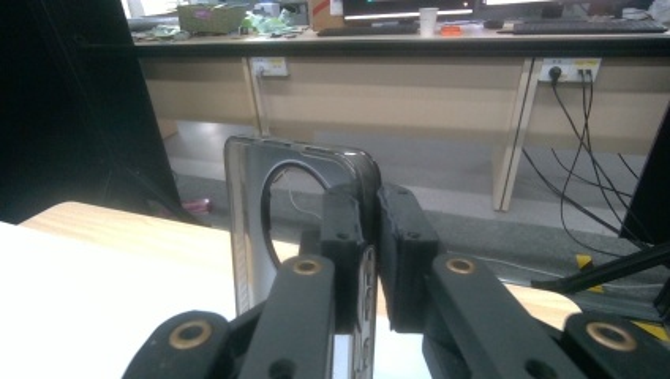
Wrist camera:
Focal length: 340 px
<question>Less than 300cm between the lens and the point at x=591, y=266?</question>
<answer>yes</answer>
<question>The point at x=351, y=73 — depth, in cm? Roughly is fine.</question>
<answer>about 152cm</answer>
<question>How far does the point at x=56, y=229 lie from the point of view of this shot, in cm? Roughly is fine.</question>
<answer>about 53cm</answer>
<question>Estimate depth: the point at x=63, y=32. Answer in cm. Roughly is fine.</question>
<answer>about 119cm</answer>
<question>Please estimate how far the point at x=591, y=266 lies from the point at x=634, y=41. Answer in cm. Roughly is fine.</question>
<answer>about 80cm</answer>
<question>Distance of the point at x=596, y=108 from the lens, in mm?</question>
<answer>about 1266mm</answer>
